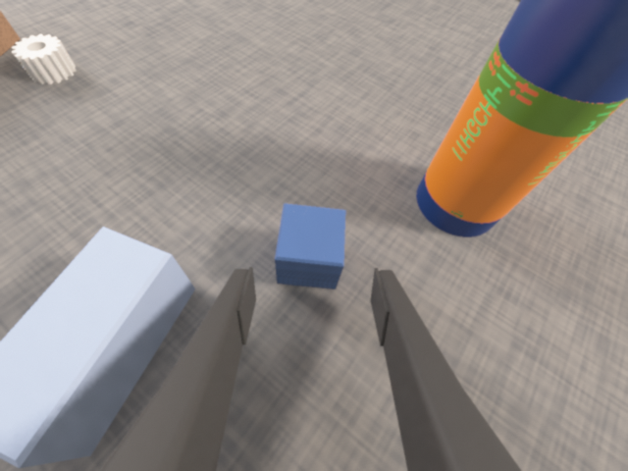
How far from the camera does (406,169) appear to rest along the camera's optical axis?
198 millimetres

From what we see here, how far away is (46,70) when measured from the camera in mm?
209

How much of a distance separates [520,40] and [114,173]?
19.8cm

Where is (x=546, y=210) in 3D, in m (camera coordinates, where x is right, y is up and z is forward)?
(0.138, 0.015, 0.189)

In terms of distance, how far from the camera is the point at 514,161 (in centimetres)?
12.6

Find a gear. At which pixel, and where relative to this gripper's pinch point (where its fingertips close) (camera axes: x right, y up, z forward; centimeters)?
[45, 60], offset (-17.1, 13.2, 7.0)

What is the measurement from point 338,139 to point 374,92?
59mm

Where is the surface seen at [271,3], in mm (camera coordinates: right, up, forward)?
(-39, 212, 290)

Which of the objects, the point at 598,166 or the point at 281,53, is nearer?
the point at 598,166

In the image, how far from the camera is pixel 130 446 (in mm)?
63

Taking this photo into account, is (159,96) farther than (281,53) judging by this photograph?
No

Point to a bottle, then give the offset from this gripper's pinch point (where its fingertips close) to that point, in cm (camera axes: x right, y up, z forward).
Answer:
(528, 110), offset (7.4, 6.4, -2.4)

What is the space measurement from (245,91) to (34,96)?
0.136m

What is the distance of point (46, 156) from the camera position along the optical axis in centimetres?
18.3

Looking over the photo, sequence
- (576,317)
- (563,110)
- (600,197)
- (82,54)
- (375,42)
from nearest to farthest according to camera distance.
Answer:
1. (563,110)
2. (576,317)
3. (600,197)
4. (82,54)
5. (375,42)

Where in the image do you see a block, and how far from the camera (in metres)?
(310, 246), 0.133 metres

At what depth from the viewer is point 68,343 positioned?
9.9 cm

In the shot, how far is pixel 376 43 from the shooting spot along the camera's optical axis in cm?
26.8

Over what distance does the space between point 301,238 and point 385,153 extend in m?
0.101

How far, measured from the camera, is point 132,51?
0.784ft
